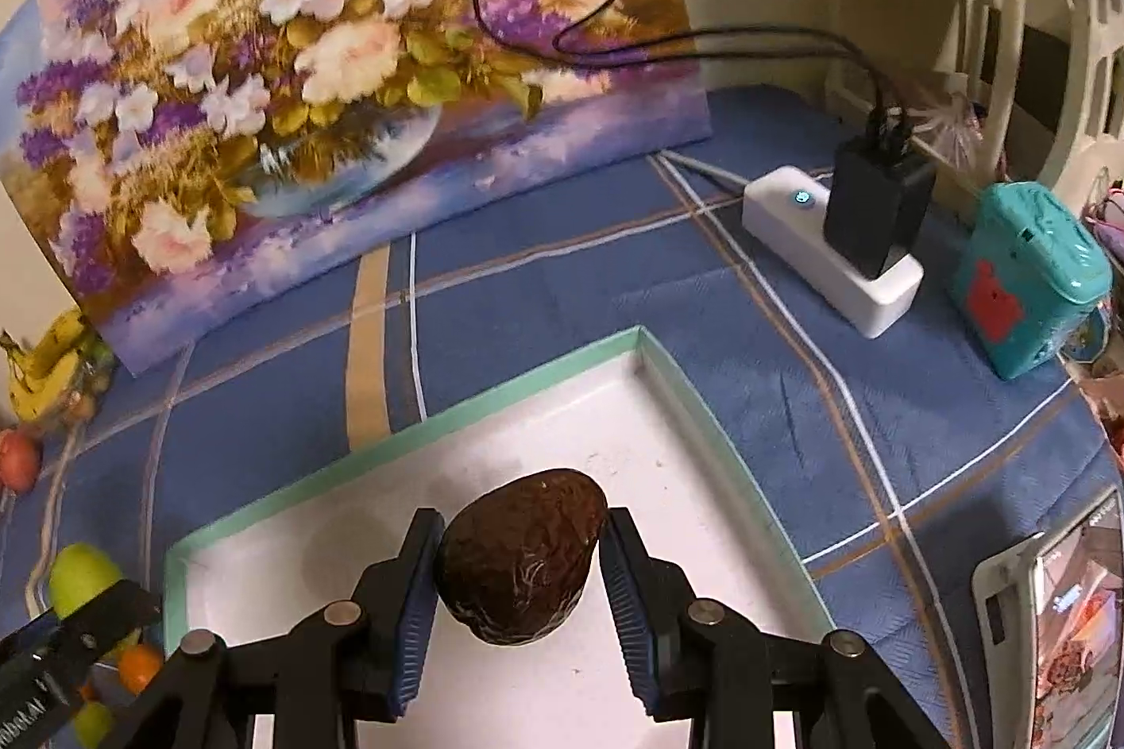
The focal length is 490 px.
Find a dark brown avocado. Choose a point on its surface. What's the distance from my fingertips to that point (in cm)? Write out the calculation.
Where the fingertips would meet: at (521, 529), depth: about 12.9 cm
Dark brown avocado: at (520, 554), depth: about 9.2 cm
Forward = object depth - fingertip depth = 9.2 - 12.9 = -3.7 cm
Right of the fingertips: about 0.0 cm
Down from the fingertips: about -0.5 cm
Total distance = sqrt(forward^2 + right^2 + down^2) = sqrt((-3.7)^2 + 0.0^2 + (-0.5)^2) = 3.7 cm
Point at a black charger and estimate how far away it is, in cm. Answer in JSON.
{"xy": [850, 241], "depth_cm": 18.7}
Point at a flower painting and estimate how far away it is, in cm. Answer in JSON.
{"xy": [330, 82], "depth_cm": 25.9}
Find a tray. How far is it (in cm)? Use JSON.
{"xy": [441, 725], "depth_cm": 16.3}
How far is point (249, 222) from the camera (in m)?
0.31
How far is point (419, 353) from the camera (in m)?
0.27
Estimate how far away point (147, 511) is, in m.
0.27
